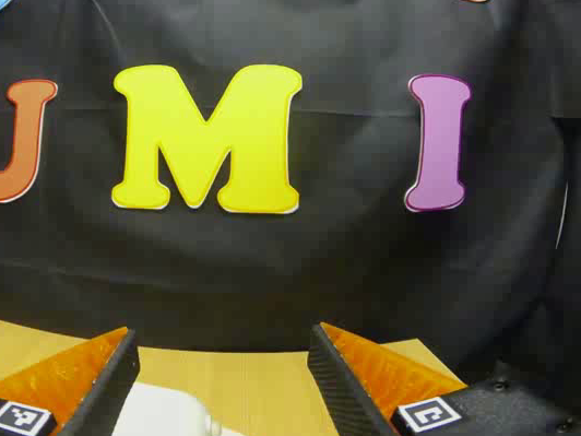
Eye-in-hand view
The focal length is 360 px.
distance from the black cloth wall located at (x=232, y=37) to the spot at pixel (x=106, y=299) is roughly 64 cm
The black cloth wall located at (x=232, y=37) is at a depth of 56 cm.
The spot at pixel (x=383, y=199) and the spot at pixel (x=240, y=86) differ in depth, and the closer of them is the spot at pixel (x=240, y=86).
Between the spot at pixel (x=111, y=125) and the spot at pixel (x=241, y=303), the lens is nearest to the spot at pixel (x=111, y=125).
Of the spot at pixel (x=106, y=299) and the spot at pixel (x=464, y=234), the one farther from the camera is the spot at pixel (x=464, y=234).
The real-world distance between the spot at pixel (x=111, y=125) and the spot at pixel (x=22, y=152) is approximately 21 cm.
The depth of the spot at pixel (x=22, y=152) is 54 cm.
